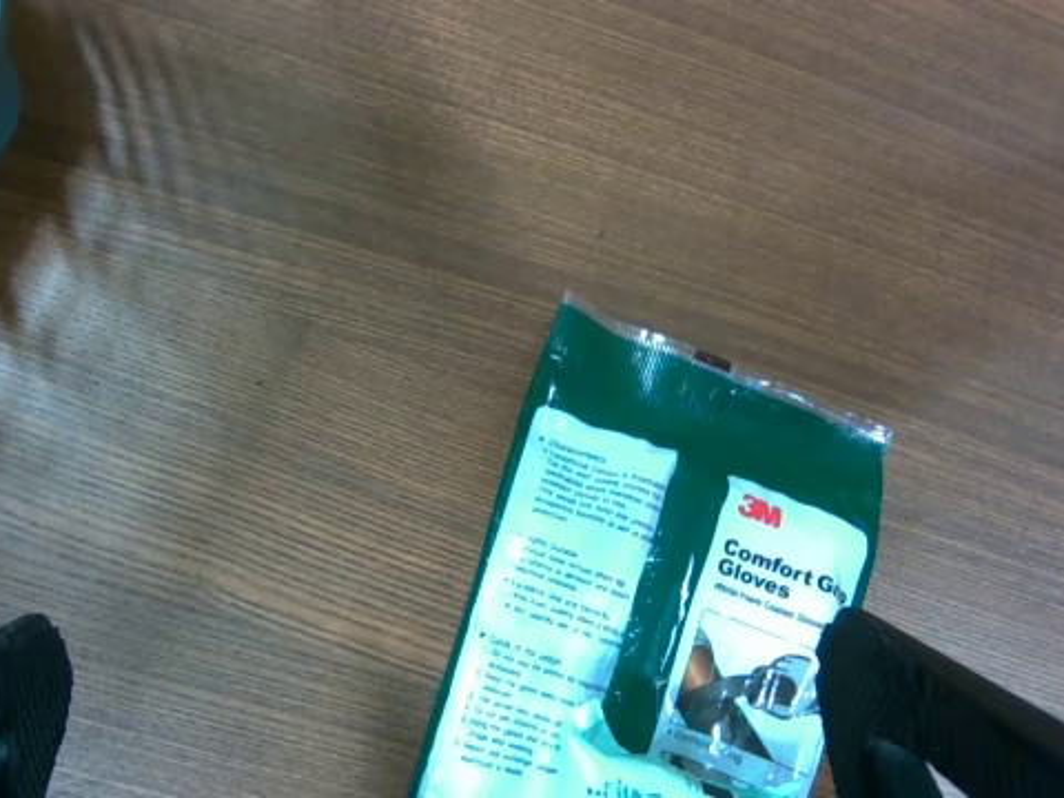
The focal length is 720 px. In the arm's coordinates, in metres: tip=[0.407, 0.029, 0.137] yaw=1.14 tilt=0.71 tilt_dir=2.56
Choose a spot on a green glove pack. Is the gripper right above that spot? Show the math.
Green glove pack: at (681, 544)
Where the gripper would land: (383, 607)
Error right in the image ≈ 0.098 m
Error up in the image ≈ 0.021 m
Image right, in the arm's axes = (cos(yaw), sin(yaw)) = (cos(1.14), sin(1.14)) = (0.418, 0.909)
Image up, in the arm's axes = (-sin(yaw), cos(yaw)) = (-0.909, 0.418)
Move = error right × image right + error up × image up = 0.098 × (0.418, 0.909) + 0.021 × (-0.909, 0.418) = (0.022, 0.098) m
Goal = tip + move = (0.407, 0.029) + (0.022, 0.098) = (0.429, 0.127) m
Distance to move = √(0.022² + 0.098²) = 0.100 m
Lined up (within 0.02 m)? 0.100 ≥ 0.02, so no
